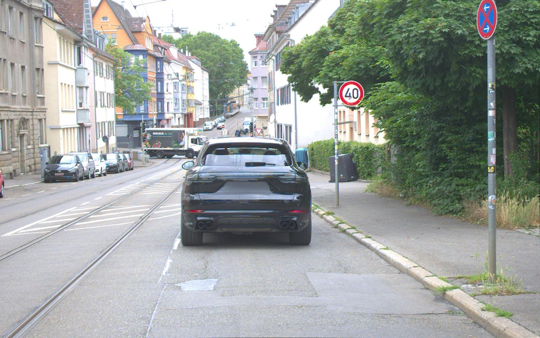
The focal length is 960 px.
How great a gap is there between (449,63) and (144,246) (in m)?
5.98

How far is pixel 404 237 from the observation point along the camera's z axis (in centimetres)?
1530

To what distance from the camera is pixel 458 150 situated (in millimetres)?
18683

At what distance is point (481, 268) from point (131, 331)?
4.85 meters

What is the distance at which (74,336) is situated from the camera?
25.6ft

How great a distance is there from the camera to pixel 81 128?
2989 inches

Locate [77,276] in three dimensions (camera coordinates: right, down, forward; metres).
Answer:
(-2.29, 1.32, 11.55)

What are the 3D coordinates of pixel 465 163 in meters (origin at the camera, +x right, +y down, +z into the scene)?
(3.69, -0.04, 18.05)

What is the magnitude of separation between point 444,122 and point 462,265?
25.4 ft

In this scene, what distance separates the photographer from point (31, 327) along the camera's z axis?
832cm

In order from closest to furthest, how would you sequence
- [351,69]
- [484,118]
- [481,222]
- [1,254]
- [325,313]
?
[325,313] → [1,254] → [481,222] → [484,118] → [351,69]

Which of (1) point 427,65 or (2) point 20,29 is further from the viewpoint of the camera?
(2) point 20,29

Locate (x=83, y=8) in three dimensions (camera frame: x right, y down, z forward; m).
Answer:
(-14.95, -12.61, 78.04)

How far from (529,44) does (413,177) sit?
898 cm

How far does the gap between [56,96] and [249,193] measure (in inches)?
2249

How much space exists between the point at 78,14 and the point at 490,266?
6993cm

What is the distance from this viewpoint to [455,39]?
15.4 m

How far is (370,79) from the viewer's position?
79.5 ft

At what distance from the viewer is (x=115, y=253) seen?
46.7 ft

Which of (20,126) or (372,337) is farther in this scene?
(20,126)

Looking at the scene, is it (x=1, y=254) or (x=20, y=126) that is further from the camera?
(x=20, y=126)

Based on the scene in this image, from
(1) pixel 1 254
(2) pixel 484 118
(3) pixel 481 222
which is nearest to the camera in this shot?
(1) pixel 1 254

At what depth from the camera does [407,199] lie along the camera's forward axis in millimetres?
23899
